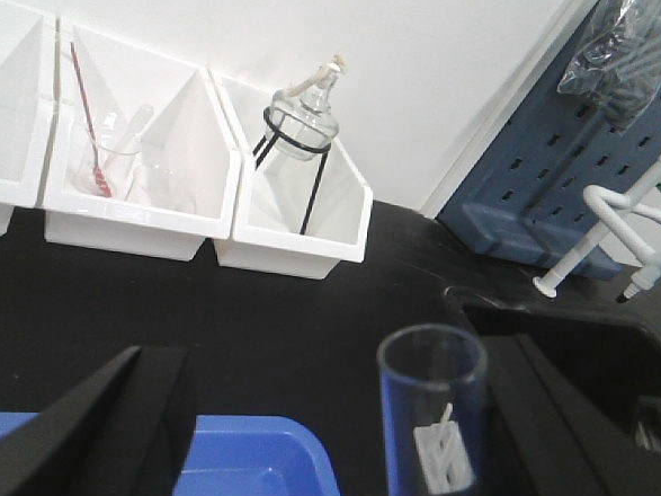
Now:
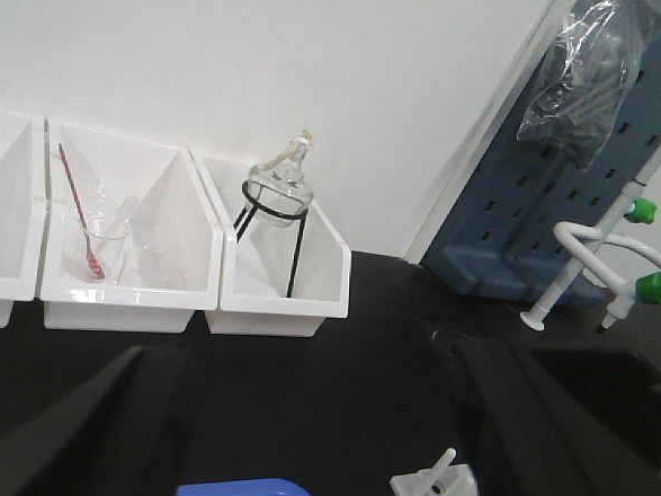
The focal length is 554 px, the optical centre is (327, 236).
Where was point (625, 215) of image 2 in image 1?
[658, 185]
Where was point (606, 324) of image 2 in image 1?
[628, 293]
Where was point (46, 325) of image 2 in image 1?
[47, 237]
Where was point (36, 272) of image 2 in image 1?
[39, 178]
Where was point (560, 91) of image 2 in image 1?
[610, 43]
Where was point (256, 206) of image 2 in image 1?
[277, 135]
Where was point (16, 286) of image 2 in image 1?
[17, 190]
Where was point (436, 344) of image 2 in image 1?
[448, 300]
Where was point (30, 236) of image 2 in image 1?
[35, 137]
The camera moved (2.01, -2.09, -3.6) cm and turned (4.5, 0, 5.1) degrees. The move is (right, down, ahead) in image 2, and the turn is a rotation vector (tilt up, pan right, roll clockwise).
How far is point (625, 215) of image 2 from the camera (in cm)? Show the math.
In image 1: (658, 185)
Lens distortion: small
Corrected for the turn = (658, 185) rotated by (-4.5, 0, -5.1) degrees = (652, 200)
Parallax in x = 652 − 625 = 27 px
Pixels from centre = 652 − 327 = 325 px
Depth = (focal length × move right − pixels from centre × move ahead) ÷ parallax = (554 × 2.01 − 325 × (-3.6)) ÷ 27 = (1113.54 − (-1170)) ÷ 27 = 2283.54 ÷ 27 = 84.6 cm
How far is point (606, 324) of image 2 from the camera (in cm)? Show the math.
In image 1: (628, 293)
Lens distortion: small
Corrected for the turn = (628, 293) rotated by (-4.5, 0, -5.1) degrees = (637, 310)
Parallax in x = 637 − 606 = 31 px
Pixels from centre = 637 − 327 = 310 px
Depth = (focal length × move right − pixels from centre × move ahead) ÷ parallax = (554 × 2.01 − 310 × (-3.6)) ÷ 31 = (1113.54 − (-1116)) ÷ 31 = 2229.54 ÷ 31 = 71.9 cm
